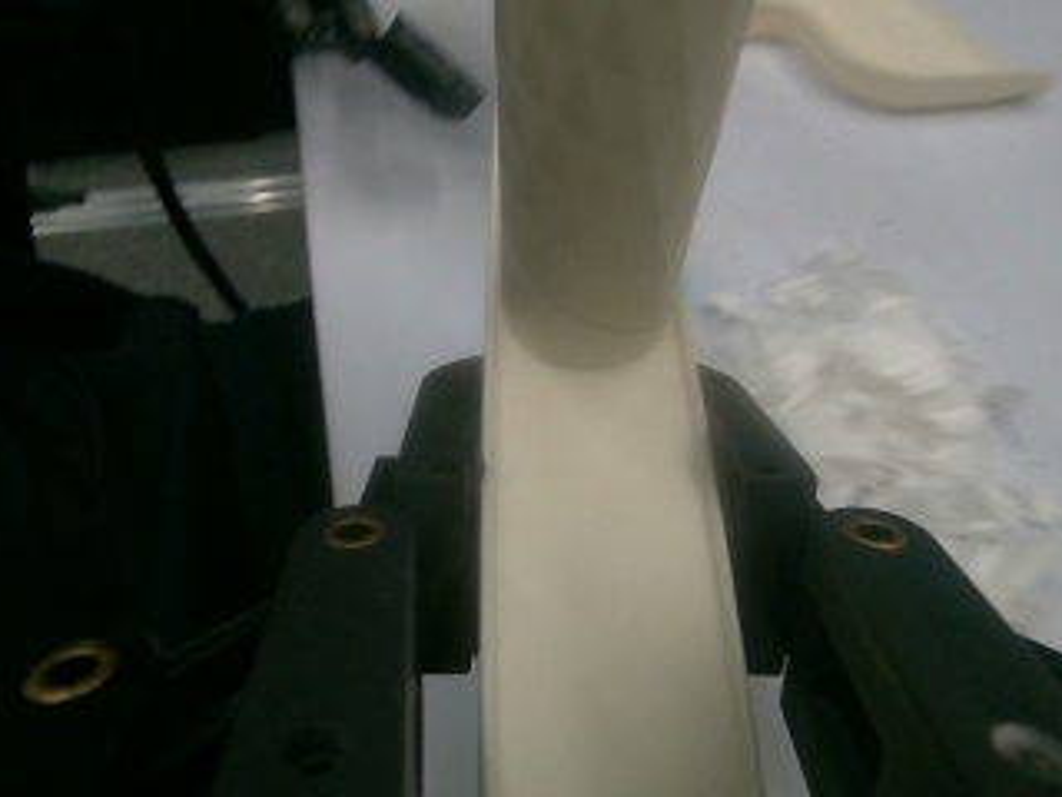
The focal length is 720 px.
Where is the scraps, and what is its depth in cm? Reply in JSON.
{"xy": [891, 413], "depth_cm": 22.8}
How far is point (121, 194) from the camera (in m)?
1.33
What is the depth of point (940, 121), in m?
0.33
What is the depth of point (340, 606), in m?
0.06
